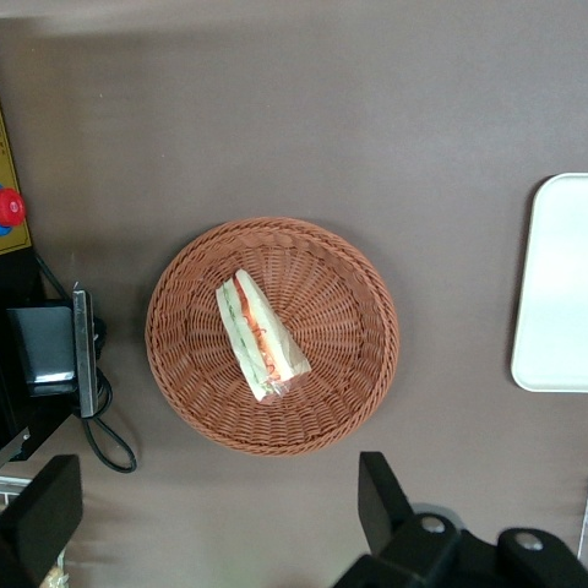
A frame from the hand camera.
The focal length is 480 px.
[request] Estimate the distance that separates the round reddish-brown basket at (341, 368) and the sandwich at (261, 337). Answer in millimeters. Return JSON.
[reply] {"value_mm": 141}
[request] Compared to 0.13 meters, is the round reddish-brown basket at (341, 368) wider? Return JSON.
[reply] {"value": true}
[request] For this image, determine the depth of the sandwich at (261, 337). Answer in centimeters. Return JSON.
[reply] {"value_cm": 50.4}
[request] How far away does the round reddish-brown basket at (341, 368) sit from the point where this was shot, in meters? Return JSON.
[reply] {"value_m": 0.597}
